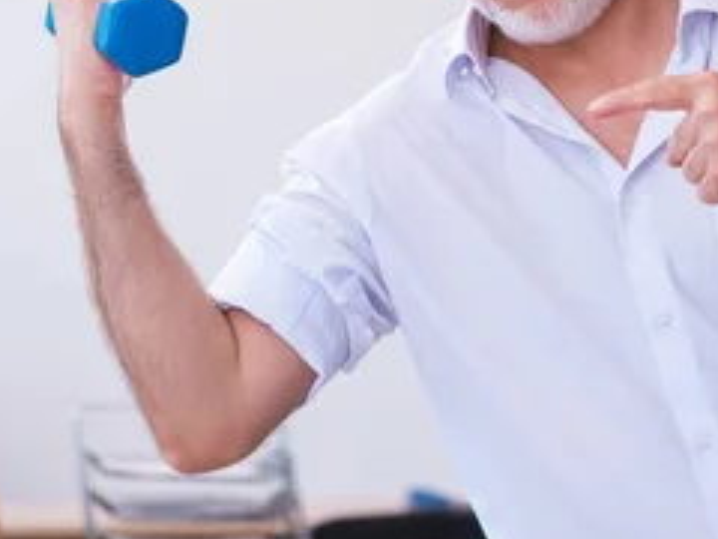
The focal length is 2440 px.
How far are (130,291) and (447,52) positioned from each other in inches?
14.1

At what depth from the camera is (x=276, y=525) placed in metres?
3.43

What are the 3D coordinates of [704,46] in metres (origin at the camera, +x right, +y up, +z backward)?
(0.29, 0.19, -2.06)

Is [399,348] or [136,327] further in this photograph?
[399,348]

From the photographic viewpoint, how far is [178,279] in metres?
1.99

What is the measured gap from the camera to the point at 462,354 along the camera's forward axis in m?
2.06

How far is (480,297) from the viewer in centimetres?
205

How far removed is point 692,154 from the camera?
5.38 ft

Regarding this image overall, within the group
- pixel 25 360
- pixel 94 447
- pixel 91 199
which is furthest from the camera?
pixel 25 360

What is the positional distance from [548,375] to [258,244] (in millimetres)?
278

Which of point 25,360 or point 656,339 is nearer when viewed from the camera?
point 656,339

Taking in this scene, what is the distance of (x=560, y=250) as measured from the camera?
2029 mm

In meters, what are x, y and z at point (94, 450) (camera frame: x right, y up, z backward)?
(-0.37, -0.25, -3.39)

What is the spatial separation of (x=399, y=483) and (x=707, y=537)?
532 cm

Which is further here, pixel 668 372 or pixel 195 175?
pixel 195 175

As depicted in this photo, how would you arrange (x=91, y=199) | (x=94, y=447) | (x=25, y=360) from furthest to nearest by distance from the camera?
(x=25, y=360) → (x=94, y=447) → (x=91, y=199)

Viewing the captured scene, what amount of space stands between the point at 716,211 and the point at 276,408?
41 centimetres

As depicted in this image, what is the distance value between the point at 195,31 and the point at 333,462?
133cm

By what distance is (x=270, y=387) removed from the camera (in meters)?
2.05

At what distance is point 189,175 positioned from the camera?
715 cm

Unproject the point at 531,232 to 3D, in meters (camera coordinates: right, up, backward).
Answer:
(0.14, 0.03, -2.05)

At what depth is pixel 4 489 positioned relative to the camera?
6.98m

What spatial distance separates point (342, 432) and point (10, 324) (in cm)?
103
